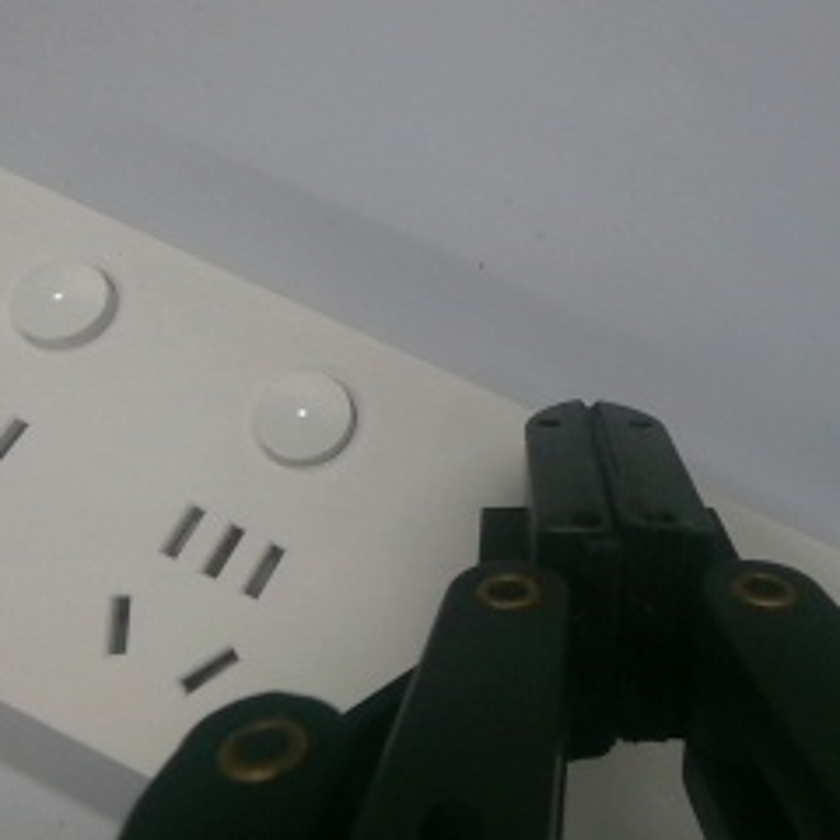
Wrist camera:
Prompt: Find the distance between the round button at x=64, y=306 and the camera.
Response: The camera is 0.113 m from the round button at x=64, y=306.

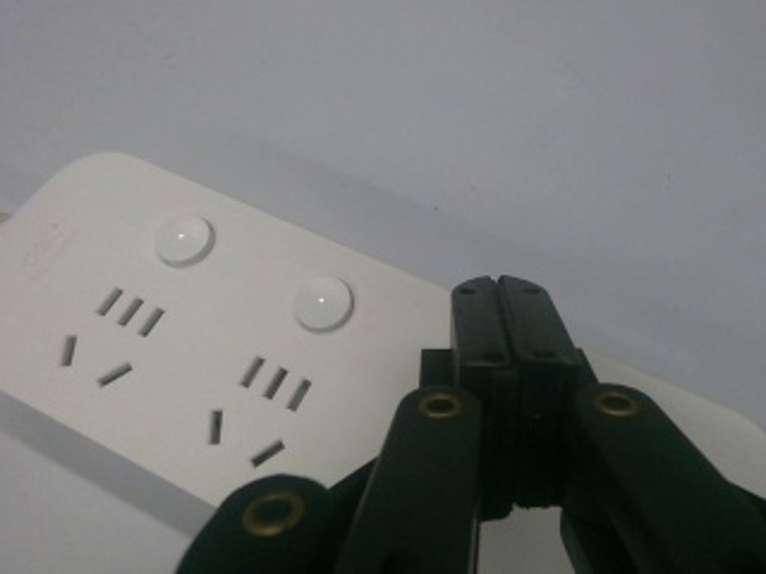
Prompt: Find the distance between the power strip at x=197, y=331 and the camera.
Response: The camera is 0.125 m from the power strip at x=197, y=331.

